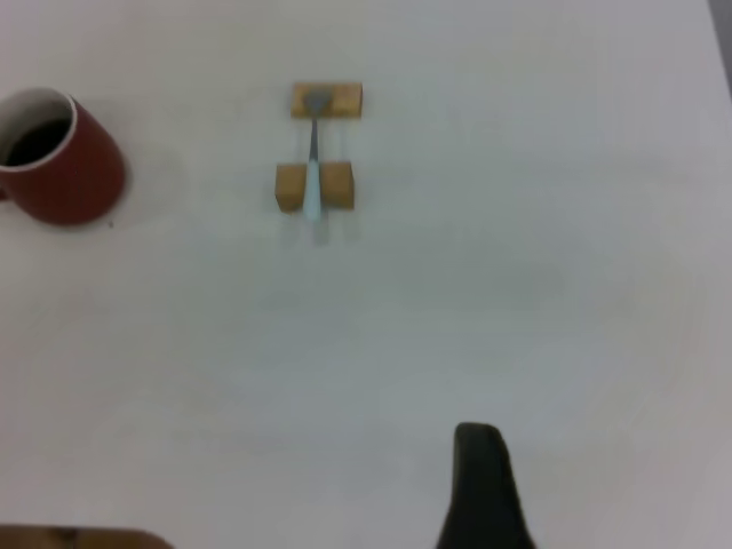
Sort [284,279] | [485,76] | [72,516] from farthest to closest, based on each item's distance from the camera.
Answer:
[485,76]
[284,279]
[72,516]

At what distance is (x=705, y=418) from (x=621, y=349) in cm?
6.9

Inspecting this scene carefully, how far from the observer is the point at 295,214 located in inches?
21.98

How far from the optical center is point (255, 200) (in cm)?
56.6

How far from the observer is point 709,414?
0.480 metres

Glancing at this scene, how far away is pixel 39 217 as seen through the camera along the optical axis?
55.5 centimetres

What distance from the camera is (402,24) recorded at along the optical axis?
632 millimetres

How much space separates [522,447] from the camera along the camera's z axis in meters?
0.477

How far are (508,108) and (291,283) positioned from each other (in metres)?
0.238

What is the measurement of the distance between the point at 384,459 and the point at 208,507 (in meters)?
0.123

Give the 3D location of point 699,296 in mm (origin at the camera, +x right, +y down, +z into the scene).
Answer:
(248, 11, 513)

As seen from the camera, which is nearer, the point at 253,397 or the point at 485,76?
the point at 253,397

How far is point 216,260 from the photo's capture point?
54.6cm

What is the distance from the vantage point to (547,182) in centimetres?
55.8

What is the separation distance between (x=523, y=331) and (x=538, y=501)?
11.9 centimetres

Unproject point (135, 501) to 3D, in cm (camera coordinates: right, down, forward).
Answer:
(-15.3, 15.0, 47.8)

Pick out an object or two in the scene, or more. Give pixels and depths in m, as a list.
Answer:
- red cup [63,160]: 0.506 m
- blue spoon [312,160]: 0.545 m

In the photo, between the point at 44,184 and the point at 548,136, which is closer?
the point at 44,184
